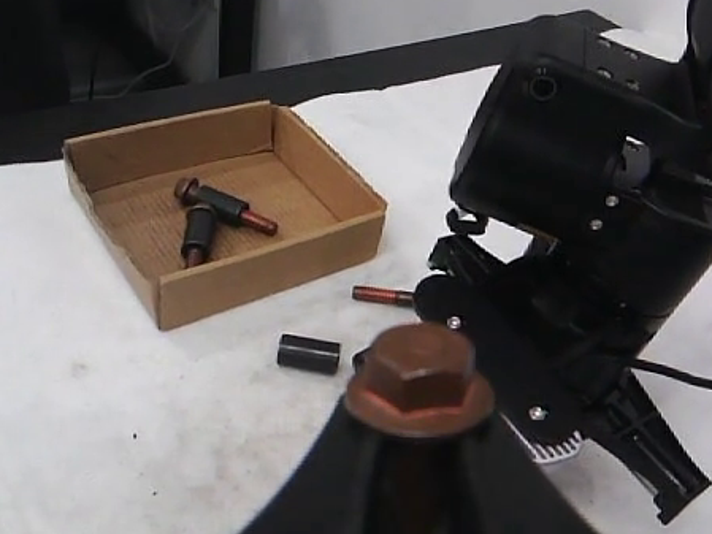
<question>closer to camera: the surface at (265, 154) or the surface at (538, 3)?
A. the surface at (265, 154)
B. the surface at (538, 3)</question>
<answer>A</answer>
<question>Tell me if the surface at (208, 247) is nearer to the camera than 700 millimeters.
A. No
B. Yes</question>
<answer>B</answer>
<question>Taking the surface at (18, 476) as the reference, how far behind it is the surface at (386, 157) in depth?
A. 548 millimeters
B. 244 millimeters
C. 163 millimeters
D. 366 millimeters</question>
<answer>B</answer>
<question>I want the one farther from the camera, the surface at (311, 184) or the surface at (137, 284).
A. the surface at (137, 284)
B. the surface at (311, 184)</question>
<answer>B</answer>
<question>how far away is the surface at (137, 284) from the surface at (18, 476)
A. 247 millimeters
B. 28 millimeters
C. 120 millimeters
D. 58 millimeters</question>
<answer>C</answer>
